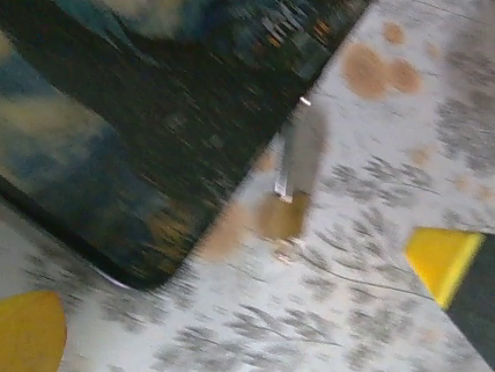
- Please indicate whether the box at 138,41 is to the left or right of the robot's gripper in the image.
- Left
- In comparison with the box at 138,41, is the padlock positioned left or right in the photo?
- Right
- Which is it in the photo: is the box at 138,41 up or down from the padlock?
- Up
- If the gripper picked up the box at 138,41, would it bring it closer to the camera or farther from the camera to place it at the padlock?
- Farther
